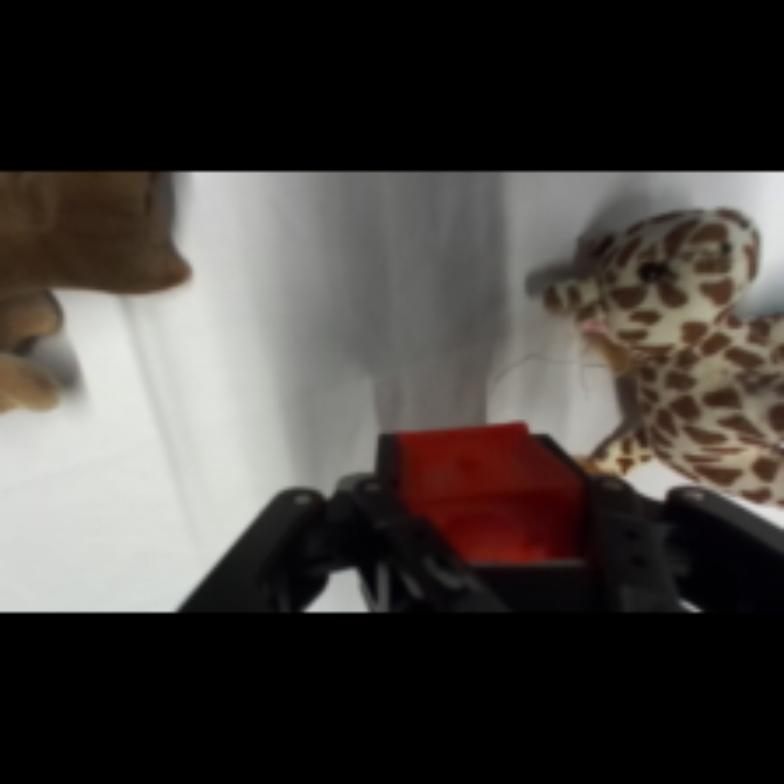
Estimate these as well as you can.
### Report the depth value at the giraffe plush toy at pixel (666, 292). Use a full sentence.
From where the picture was taken, the giraffe plush toy at pixel (666, 292) is about 6.4 inches away.

